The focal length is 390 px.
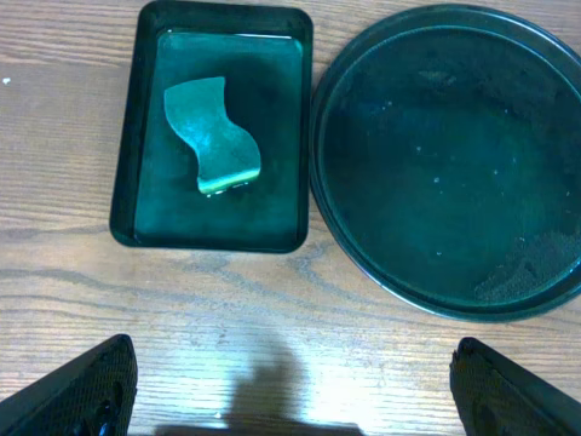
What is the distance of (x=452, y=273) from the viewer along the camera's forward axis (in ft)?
1.33

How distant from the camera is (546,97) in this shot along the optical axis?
0.45 metres

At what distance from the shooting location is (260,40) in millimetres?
453

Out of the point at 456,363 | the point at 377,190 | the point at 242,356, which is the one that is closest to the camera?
the point at 456,363

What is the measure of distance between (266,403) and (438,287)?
8.15 inches

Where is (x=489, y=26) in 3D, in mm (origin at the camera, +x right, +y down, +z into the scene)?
(238, -229, 462)

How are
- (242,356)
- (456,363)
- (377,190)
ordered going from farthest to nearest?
(377,190)
(242,356)
(456,363)

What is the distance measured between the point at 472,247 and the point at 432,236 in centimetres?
4.4

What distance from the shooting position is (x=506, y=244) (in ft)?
1.36

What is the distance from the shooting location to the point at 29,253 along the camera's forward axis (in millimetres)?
394

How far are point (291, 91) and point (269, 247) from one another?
17.8 centimetres

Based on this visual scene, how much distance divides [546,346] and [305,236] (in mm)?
274

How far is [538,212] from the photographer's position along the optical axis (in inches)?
16.66

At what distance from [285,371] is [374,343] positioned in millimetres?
93

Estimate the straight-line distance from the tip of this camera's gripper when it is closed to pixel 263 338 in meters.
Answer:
0.31

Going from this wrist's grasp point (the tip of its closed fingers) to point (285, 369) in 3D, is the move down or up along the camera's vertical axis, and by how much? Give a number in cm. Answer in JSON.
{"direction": "down", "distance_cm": 11.5}

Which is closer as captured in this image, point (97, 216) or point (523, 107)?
point (97, 216)

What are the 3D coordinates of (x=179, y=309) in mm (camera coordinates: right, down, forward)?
(-110, 91, 391)

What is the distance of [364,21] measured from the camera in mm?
467

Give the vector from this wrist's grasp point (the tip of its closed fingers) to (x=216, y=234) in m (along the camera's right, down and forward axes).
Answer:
(-0.076, -0.017, 0.311)

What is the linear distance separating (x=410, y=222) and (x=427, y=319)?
0.10 meters

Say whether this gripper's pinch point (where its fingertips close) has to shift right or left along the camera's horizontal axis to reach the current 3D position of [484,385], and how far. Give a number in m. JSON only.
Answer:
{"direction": "right", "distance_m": 0.040}

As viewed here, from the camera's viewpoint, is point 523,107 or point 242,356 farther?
point 523,107

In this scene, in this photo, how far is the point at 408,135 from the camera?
436 mm

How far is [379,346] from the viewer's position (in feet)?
1.29

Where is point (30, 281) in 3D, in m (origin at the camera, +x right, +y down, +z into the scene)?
(-0.257, 0.063, 0.389)

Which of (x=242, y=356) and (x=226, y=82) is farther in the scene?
(x=226, y=82)
